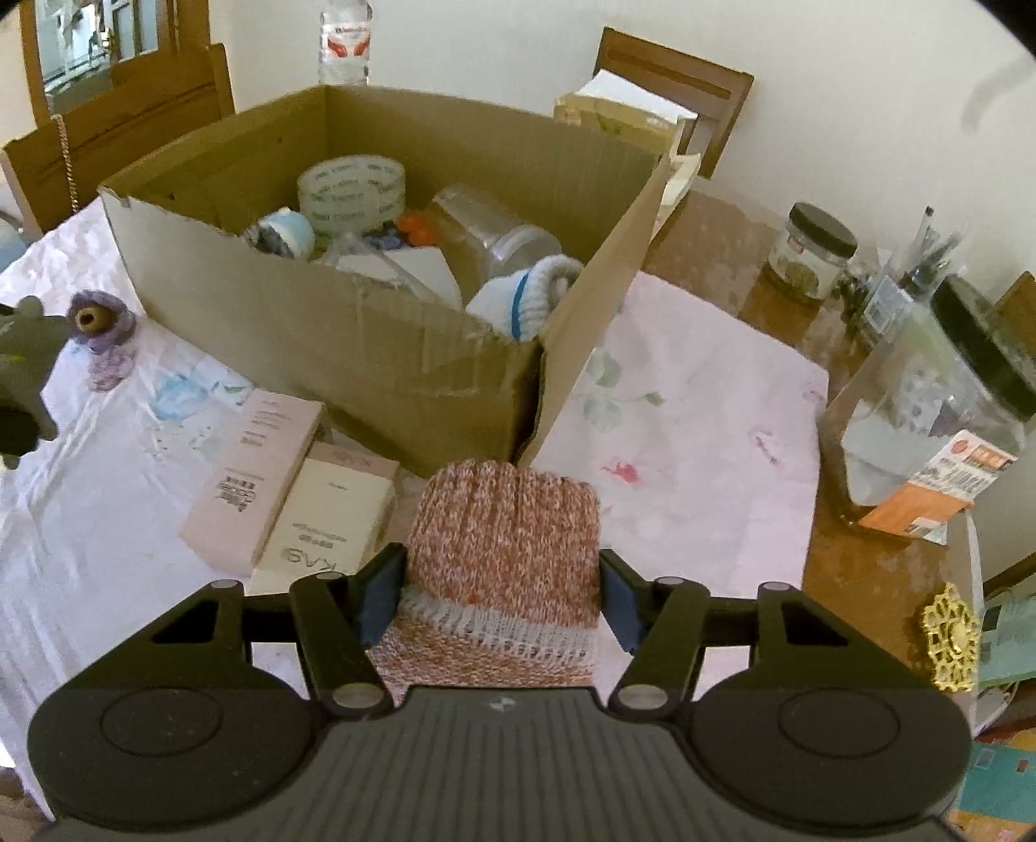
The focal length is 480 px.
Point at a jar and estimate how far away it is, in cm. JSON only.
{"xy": [814, 247], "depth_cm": 32.7}
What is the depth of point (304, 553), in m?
0.17
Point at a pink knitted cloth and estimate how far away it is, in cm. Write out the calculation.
Pixel: (502, 594)
Endpoints: (406, 581), (598, 581)
Size in pixels = 598 - 406 = 192 px
True size: about 5.0 cm
Depth = focal length * true size / size in pixels = 480 * 5.0 / 192 = 12.5 cm
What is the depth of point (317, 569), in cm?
16.6
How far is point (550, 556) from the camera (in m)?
0.12
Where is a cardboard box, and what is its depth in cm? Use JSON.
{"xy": [415, 378], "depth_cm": 15.9}
